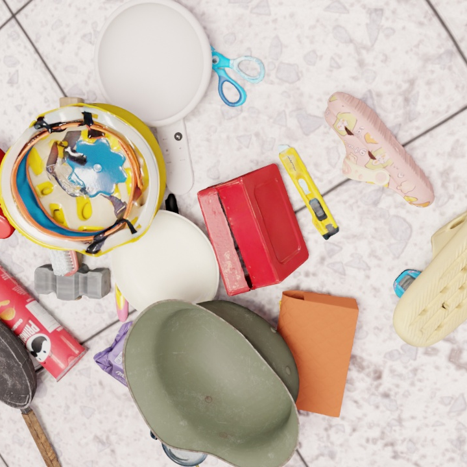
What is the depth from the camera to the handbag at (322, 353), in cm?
88.4
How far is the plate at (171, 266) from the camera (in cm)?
91.9
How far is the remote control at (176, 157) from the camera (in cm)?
90.7
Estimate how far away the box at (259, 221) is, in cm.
83.9
